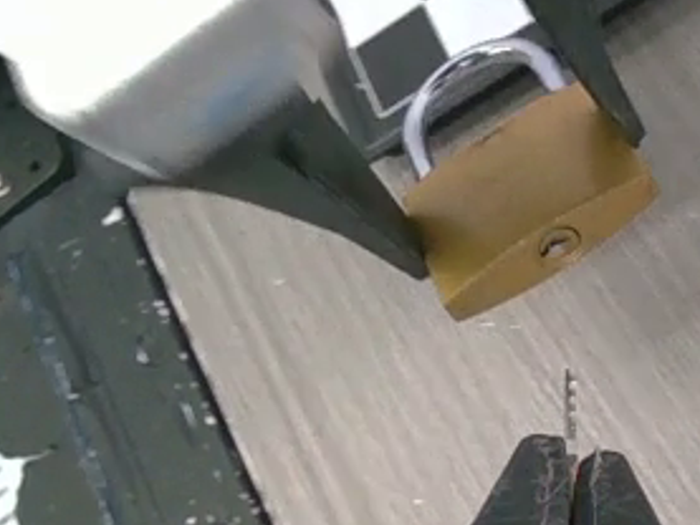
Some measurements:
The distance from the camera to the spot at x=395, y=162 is 18.0 inches.
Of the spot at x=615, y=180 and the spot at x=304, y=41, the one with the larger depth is the spot at x=615, y=180.
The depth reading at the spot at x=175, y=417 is 19.0 inches.
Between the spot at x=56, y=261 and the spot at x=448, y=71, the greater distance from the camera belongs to the spot at x=56, y=261.
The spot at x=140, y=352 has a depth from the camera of 19.8 inches.
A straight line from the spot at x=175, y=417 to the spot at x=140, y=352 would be 1.4 inches long.
